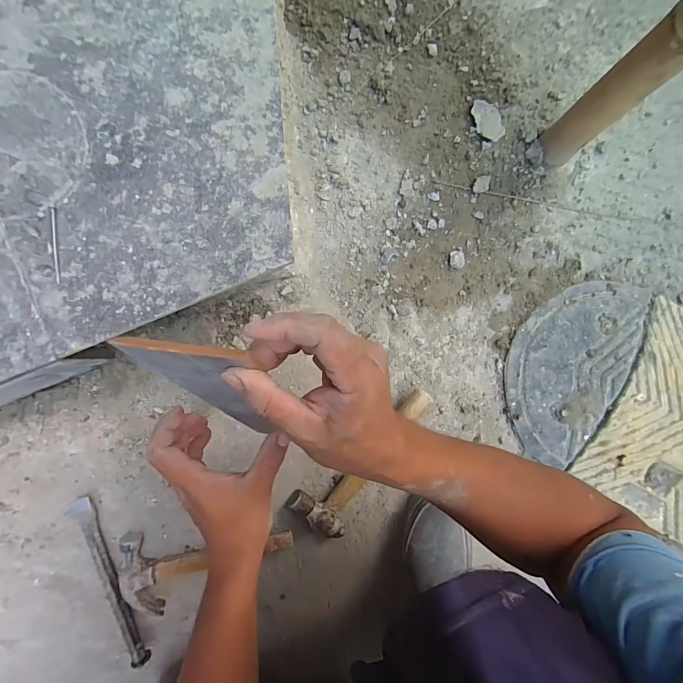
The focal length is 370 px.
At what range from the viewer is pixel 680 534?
0.572 meters

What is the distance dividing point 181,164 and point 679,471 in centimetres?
79.1

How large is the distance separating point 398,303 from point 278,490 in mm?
337

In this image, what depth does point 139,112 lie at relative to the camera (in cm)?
37.8

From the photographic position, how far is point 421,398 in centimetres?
53.5

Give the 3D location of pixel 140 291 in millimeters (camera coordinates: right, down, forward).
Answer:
(-206, -51, 374)

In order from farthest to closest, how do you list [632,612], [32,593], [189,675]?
1. [32,593]
2. [189,675]
3. [632,612]

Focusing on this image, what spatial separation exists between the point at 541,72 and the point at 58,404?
2.958 ft

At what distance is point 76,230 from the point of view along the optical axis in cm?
37.3

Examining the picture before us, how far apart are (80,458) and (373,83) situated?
692mm

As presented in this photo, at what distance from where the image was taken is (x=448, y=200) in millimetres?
597

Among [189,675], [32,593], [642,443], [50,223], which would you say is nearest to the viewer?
[189,675]

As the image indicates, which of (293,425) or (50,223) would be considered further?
(50,223)

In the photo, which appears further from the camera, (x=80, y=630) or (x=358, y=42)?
(x=358, y=42)

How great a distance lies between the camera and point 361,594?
1.875 feet

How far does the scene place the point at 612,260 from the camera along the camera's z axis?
0.604 meters

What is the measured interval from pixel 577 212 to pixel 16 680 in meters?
1.071

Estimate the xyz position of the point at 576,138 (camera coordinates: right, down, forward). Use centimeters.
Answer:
(33.0, -28.5, 51.5)

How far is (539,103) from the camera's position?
2.025 ft

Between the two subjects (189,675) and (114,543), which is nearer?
(189,675)

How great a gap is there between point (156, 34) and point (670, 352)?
795 millimetres

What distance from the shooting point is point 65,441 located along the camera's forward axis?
0.477 metres

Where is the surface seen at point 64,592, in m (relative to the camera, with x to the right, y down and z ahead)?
(-0.360, 0.325, 0.476)
